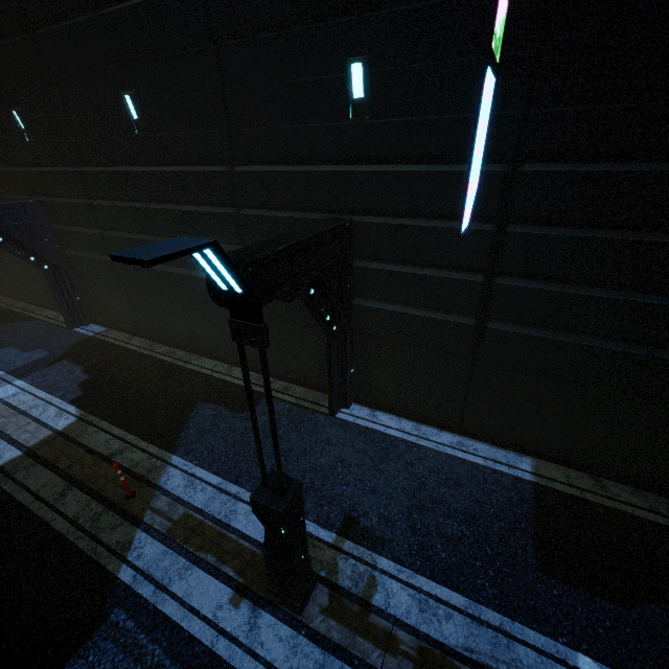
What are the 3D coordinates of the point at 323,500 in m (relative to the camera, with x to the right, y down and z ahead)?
(-0.22, 3.35, 6.76)

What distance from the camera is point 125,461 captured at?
305 inches

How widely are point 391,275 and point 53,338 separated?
1370 centimetres

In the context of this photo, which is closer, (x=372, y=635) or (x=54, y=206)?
(x=372, y=635)

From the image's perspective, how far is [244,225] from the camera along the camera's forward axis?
8328 mm

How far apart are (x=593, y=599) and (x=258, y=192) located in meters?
9.70

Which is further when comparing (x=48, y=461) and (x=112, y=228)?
(x=112, y=228)

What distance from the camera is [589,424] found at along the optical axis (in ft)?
22.5

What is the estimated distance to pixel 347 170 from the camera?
21.7 feet

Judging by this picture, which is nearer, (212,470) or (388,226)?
(388,226)

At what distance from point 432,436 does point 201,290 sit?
7.72 m

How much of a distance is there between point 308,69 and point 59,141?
9103 millimetres

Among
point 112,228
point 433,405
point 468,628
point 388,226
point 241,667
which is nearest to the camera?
point 241,667

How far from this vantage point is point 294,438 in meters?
8.24

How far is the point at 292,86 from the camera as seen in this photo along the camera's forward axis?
6.59m

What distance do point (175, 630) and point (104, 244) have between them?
37.1ft

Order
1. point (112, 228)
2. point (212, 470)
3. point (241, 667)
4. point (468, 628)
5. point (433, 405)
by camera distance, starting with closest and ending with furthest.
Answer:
point (241, 667), point (468, 628), point (212, 470), point (433, 405), point (112, 228)

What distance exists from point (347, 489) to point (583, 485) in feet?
16.0

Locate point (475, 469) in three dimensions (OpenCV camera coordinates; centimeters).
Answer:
(308, 296, 732)

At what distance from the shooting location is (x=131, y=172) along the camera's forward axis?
366 inches

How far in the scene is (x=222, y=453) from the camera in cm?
789

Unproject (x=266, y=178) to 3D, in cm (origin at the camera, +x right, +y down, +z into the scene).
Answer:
(-153, -350, 749)

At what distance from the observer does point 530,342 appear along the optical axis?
6.47m
